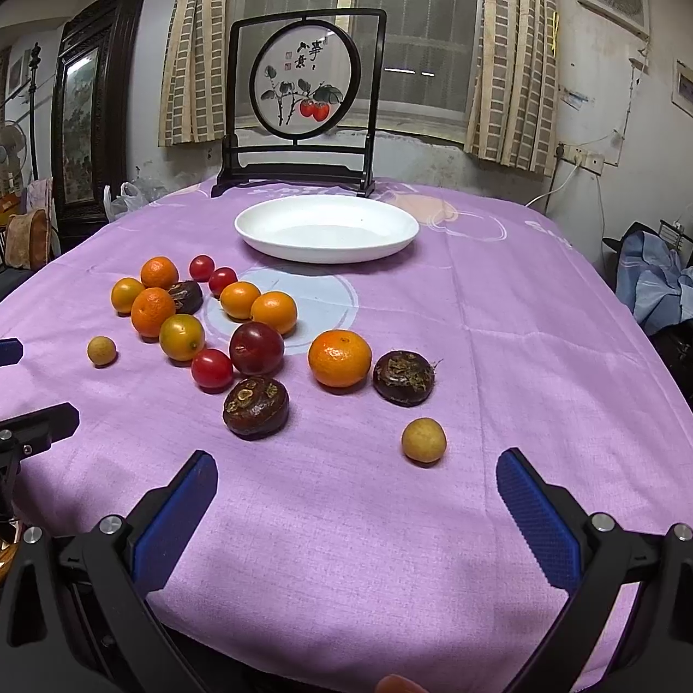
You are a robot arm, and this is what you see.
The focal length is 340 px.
Query: To drag a cursor across this photo from the red tomato seen at (211,369) to the mandarin seen at (340,358), which way would you move the mouse, left or right?
Result: right
Query: To push the red tomato seen at (211,369) off the nearer of the photo's left and right edges, which side of it do I poke, right or left?
Result: right
